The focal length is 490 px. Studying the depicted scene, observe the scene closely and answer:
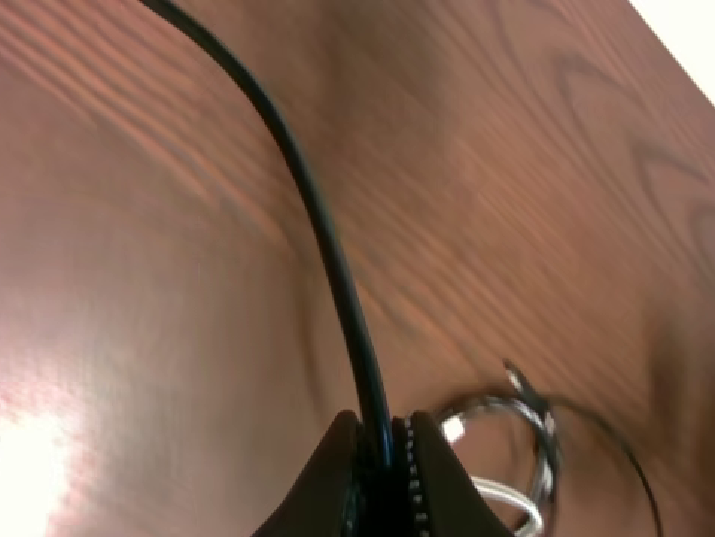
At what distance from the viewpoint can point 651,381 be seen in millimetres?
426

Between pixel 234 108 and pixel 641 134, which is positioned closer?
pixel 234 108

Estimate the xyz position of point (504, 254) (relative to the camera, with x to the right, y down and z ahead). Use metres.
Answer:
(0.114, -0.011, 0.368)

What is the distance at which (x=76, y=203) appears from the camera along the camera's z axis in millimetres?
273

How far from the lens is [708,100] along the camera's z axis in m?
0.446

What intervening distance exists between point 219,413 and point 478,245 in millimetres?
213

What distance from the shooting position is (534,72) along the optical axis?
1.228ft

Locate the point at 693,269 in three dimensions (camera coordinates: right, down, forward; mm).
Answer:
(323, 1, 443)

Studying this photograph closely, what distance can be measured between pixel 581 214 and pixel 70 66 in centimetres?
37.0

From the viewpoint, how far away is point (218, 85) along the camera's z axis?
0.296m

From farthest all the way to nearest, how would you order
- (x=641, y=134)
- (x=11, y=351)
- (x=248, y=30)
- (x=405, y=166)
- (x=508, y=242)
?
(x=641, y=134), (x=508, y=242), (x=405, y=166), (x=248, y=30), (x=11, y=351)

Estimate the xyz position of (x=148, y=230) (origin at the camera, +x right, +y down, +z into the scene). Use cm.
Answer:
(-12.0, -2.2, 28.5)

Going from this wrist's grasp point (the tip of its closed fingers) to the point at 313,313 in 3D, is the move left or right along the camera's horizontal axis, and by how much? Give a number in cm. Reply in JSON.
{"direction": "left", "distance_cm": 3.3}

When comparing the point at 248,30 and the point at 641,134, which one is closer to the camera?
the point at 248,30

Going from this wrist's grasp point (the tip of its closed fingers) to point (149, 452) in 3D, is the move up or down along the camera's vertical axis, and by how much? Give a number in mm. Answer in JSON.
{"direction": "down", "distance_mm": 73}

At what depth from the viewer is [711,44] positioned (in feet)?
1.309

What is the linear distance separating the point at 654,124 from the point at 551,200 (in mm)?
141

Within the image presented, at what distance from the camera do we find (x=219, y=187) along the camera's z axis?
0.297 meters

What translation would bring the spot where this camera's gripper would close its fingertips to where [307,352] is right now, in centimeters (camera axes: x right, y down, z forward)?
(-3.7, 2.1, 22.2)

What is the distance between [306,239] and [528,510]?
0.921ft

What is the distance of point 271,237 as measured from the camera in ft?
1.011

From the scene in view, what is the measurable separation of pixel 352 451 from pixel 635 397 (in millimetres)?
433

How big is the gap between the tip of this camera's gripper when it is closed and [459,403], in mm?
279

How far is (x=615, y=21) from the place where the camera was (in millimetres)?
403

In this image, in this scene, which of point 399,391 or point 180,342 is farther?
point 399,391

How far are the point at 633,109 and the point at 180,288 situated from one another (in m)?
0.399

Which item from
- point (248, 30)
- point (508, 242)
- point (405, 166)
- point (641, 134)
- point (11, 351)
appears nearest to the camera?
point (11, 351)
